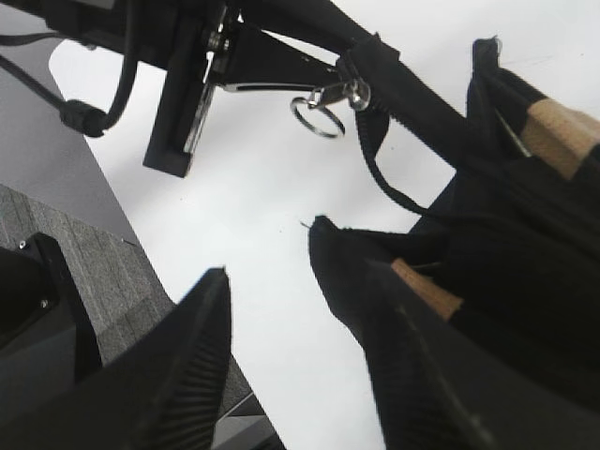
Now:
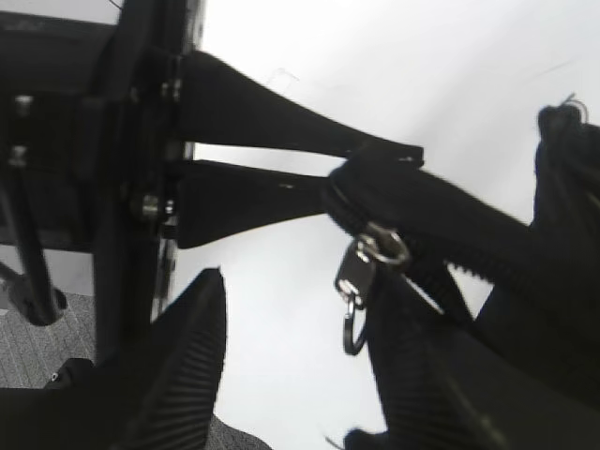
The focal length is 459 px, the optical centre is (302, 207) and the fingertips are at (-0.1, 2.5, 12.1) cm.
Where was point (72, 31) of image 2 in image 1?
out of view
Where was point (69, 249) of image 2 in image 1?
[151, 63]
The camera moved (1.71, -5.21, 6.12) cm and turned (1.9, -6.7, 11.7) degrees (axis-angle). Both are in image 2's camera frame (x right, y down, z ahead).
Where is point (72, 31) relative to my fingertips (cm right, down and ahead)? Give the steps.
Match in image 1: out of view, so can't triangulate
Depth ≈ 12.4 cm
Right of the camera = (x − centre x) × depth / focal length = (72 − 302) × 12.4 / 459 = -6.2 cm
Down from the camera = (y − centre y) × depth / focal length = (31 − 207) × 12.4 / 459 = -4.8 cm
From the fingertips = (right, down, depth) − fingertips = (-6.2, -4.8, 12.4) − (-0.1, 2.5, 12.1) = (-6.1, -7.3, 0.3) cm
Between the fingers? no
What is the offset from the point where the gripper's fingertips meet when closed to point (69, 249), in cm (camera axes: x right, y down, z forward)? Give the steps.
Match in image 1: (151, 63)
Lens distortion: small
Corrected for the turn = (151, 63) rotated by (-1.9, 6.7, -11.7) degrees = (186, 111)
Disparity in y = 111 − 249 = -138 px
Pixels from centre = 111 − 207 = -96 px
Depth = (focal length × move down − pixels from centre × move ahead) / disparity = (459 × (-5.21) − (-96) × 6.12) / (-138) = (-2391.39 − (-587.52)) / (-138) = -1803.87 / (-138) = 13.1 cm
Right of the camera = (x − centre x) × depth / focal length = (69 − 302) × 13.1 / 459 = -6.6 cm
Down from the camera = (y − centre y) × depth / focal length = (249 − 207) × 13.1 / 459 = 1.2 cm
From the fingertips = (right, down, depth) − fingertips = (-6.6, 1.2, 13.1) − (-0.1, 2.5, 12.1) = (-6.5, -1.3, 1.0) cm
Between the fingers? no
